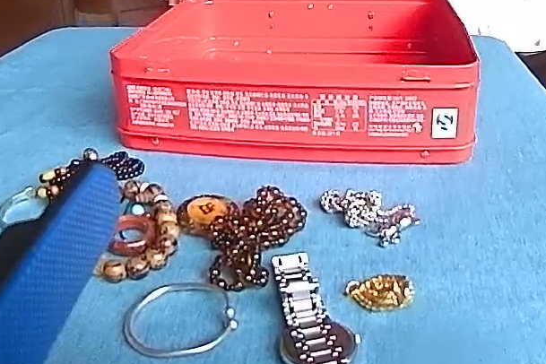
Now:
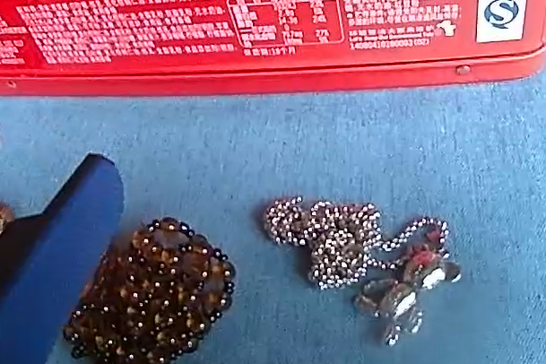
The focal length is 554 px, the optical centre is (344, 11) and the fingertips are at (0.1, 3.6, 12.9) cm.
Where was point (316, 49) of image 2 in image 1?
[351, 134]
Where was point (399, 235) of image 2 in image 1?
[389, 210]
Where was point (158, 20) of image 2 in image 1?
[271, 108]
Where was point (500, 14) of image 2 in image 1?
[444, 121]
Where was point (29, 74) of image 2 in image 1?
[170, 136]
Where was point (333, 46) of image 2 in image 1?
[359, 133]
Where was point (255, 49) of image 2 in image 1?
[318, 131]
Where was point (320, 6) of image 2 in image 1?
[357, 109]
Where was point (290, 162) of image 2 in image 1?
[333, 184]
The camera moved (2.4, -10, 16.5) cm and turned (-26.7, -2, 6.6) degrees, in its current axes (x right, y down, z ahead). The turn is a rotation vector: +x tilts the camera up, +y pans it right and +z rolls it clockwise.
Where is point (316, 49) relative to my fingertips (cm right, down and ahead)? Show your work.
In image 1: (351, 134)
Lens distortion: small
Without the rotation = (351, 134) rotated by (26.7, 2, -6.6) degrees = (370, -131)
Parallax in y = -131 - 49 = -180 px
Pixels from centre = -131 - 11 = -142 px
Depth = (focal length * move down - pixels from centre * move ahead) / parallax = (554 * (-10) - (-142) * 16.5) / (-180) = (-5540 - (-2343)) / (-180) = -3197 / (-180) = 17.8 cm
Right of the camera = (x - centre x) * depth / focal length = (316 - 344) * 17.8 / 554 = -0.9 cm
Down from the camera = (y - centre y) * depth / focal length = (49 - 11) * 17.8 / 554 = 1.2 cm
From the fingertips = (right, down, depth) - fingertips = (-0.9, 1.2, 17.8) - (0.1, 3.6, 12.9) = (-1.0, -2.4, 4.9) cm
Between the fingers? no
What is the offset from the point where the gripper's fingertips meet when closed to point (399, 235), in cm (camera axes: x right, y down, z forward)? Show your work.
In image 1: (389, 210)
Lens distortion: noticeable, but triangulation still works here
Without the rotation = (389, 210) rotated by (26.7, 2, -6.6) degrees = (413, -63)
Parallax in y = -63 - 235 = -298 px
Pixels from centre = -63 - 11 = -74 px
Depth = (focal length * move down - pixels from centre * move ahead) / parallax = (554 * (-10) - (-74) * 16.5) / (-298) = (-5540 - (-1221)) / (-298) = -4319 / (-298) = 14.5 cm
Right of the camera ~ 1.6 cm
Down from the camera ~ 6.3 cm
From the fingertips = (right, down, depth) - fingertips = (1.6, 6.3, 14.5) - (0.1, 3.6, 12.9) = (1.5, 2.7, 1.6) cm
Between the fingers? no
